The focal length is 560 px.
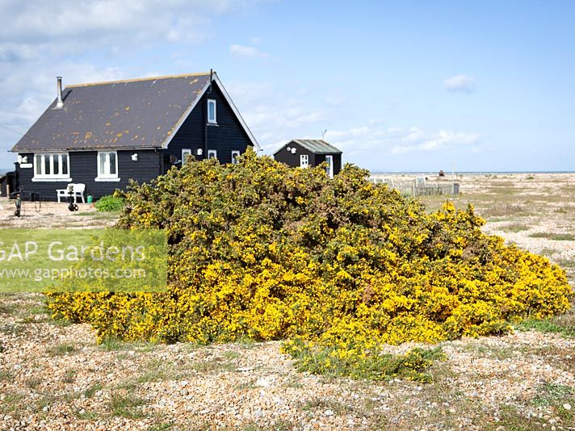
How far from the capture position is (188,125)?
3354cm

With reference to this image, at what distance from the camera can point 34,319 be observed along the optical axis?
9.70 m

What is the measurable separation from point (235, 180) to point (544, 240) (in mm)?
12766

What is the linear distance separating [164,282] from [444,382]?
485 cm

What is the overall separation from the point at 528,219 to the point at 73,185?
25.7 metres

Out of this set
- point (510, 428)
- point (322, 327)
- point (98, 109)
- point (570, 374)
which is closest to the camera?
point (510, 428)

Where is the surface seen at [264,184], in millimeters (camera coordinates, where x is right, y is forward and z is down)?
(-432, 10611, -585)

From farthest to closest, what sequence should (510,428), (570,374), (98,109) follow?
(98,109)
(570,374)
(510,428)

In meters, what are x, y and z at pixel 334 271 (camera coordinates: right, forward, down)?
(0.79, 9.35, 0.93)

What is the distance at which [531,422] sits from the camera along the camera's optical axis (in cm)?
576

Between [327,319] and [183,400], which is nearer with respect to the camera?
[183,400]

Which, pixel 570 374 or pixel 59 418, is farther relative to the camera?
pixel 570 374

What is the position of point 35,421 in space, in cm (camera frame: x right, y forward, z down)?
(-260, 586, 213)

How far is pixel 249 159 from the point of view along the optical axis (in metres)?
11.3

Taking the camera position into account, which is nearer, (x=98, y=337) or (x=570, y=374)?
(x=570, y=374)

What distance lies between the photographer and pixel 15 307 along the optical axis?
34.5 feet

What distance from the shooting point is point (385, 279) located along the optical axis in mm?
9317

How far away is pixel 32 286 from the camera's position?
1236cm

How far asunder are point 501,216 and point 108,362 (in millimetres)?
24336

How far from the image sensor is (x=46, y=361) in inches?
303

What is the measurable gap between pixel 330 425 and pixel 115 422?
2218 mm

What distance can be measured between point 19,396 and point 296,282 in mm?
4387

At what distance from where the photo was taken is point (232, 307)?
898cm
